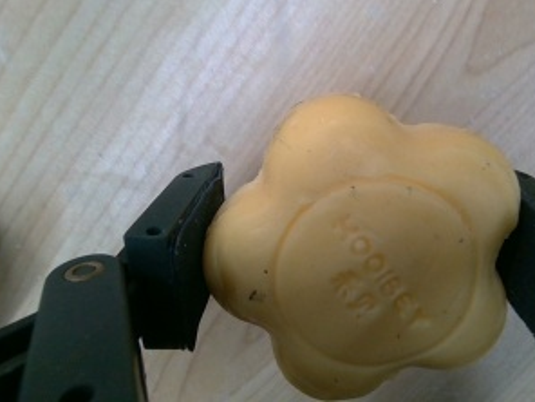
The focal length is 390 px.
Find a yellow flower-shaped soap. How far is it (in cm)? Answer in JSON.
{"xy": [353, 245], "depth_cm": 6.6}
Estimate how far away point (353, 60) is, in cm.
11.3
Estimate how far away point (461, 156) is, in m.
0.069
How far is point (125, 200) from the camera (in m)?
0.122
